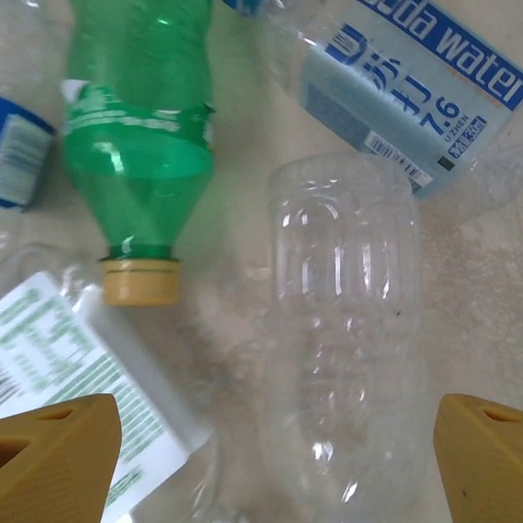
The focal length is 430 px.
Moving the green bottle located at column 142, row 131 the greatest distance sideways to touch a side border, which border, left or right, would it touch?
Right
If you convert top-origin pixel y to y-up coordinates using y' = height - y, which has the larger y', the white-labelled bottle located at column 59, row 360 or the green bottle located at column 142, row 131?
The green bottle
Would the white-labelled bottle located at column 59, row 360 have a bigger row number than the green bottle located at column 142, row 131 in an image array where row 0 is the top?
Yes
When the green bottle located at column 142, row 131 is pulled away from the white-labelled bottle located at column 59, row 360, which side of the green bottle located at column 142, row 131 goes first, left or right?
Right
